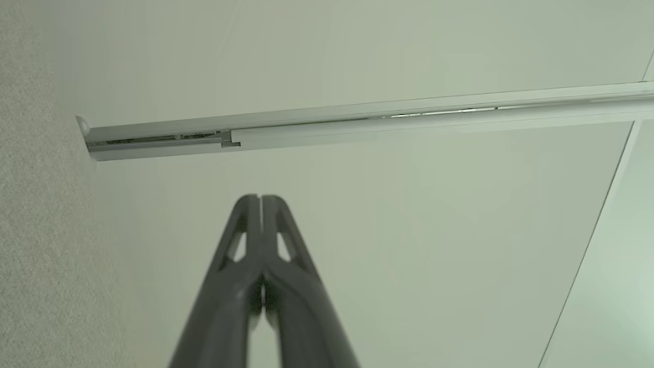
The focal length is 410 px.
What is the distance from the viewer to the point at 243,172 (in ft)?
2.502

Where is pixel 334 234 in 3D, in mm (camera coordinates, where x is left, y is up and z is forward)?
(-15, -105, 876)

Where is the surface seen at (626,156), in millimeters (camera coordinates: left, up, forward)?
(-604, 57, 899)

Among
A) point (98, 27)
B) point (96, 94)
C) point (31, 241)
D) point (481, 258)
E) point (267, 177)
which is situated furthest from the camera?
point (481, 258)

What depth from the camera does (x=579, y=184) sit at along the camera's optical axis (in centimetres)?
92.5

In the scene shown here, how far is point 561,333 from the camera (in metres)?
1.184

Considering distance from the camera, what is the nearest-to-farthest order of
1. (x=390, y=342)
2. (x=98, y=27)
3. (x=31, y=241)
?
1. (x=31, y=241)
2. (x=98, y=27)
3. (x=390, y=342)

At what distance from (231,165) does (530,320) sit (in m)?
0.893

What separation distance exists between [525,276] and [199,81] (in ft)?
2.860

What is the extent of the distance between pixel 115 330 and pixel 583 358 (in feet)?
4.393

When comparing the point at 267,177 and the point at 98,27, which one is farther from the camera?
the point at 267,177

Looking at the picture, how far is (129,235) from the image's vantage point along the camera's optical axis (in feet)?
2.567

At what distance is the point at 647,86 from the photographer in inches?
32.57

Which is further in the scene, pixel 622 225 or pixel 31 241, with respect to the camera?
pixel 622 225

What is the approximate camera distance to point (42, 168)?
0.277 m

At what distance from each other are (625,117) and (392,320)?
650 millimetres

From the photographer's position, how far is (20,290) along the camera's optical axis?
0.230m

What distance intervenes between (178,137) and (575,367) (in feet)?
4.283

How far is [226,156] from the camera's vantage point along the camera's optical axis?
2.421 ft

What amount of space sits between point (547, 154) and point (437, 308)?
1.443 feet

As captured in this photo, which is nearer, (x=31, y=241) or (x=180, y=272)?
(x=31, y=241)

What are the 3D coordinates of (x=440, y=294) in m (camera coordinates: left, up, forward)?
(-0.269, -0.263, 1.027)

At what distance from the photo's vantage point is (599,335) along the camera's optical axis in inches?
47.96
